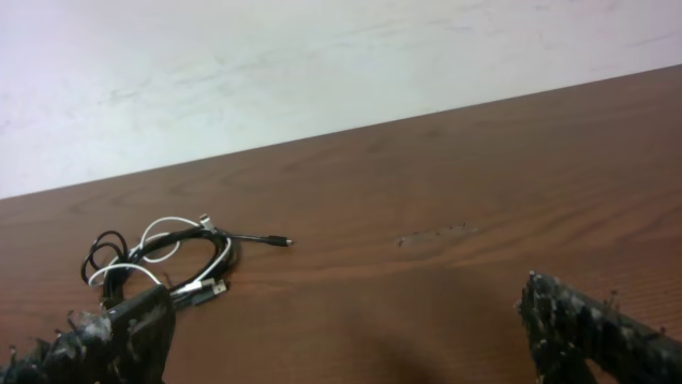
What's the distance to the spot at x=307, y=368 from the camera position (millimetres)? 257 mm.
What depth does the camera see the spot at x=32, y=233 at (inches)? 21.3 in.
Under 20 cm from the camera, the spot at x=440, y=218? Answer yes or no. No.
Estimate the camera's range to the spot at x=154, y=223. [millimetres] 482 mm.
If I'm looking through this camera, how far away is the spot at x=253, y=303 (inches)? 12.6 in.
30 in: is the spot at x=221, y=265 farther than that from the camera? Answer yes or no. No.
